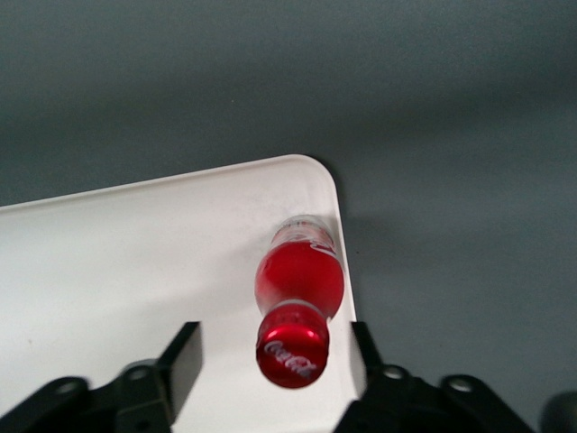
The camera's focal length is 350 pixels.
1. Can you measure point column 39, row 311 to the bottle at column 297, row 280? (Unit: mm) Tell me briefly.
Straight-line distance, point column 39, row 311 to the bottle at column 297, row 280: 279mm.
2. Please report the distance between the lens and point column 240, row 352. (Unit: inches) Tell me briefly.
The depth of point column 240, row 352 is 12.6in.
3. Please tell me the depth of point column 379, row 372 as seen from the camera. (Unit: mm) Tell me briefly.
Relative to the camera, point column 379, row 372 sits at a depth of 104mm.
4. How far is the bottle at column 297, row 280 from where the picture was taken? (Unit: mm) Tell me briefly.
The bottle at column 297, row 280 sits 178mm from the camera.
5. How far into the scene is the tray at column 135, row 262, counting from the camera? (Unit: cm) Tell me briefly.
The tray at column 135, row 262 lies at roughly 30.8cm from the camera.
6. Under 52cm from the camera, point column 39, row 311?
Yes
